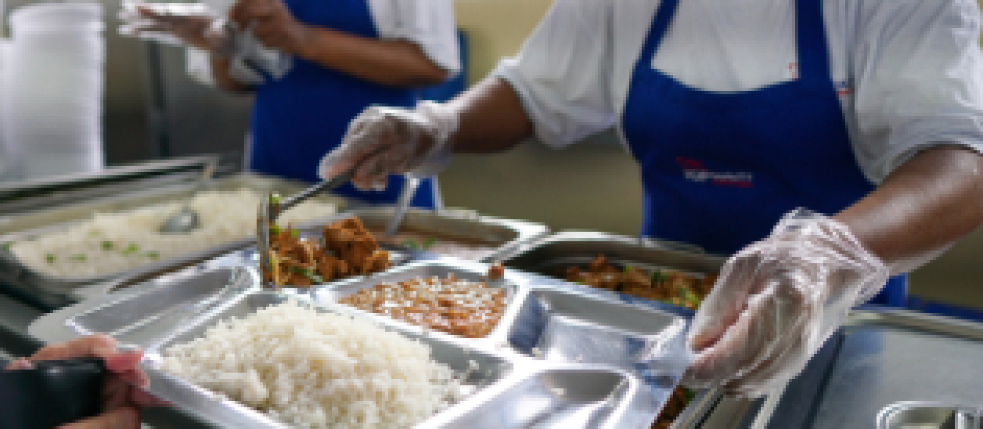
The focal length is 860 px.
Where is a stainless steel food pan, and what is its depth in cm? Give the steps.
Position in the image: (460, 227)
Opposite edges: (352, 211), (542, 235)
Apparent span = sqrt((542 - 352)**2 + (235 - 211)**2) = 192 px
Actual span ~ 21.5 cm
Distance from the camera = focal length * actual span / apparent span = 860 * 21.5 / 192 = 96.3 cm
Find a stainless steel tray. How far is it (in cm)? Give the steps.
Position in the image: (613, 249)
Opposite edges: (508, 255), (725, 259)
Apparent span = sqrt((725 - 508)**2 + (259 - 255)**2) = 217 px
Actual span ~ 21.4 cm
Distance from the camera = focal length * actual span / apparent span = 860 * 21.4 / 217 = 84.8 cm
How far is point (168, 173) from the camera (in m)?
1.151
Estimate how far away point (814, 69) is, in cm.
73.9
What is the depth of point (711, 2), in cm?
80.4
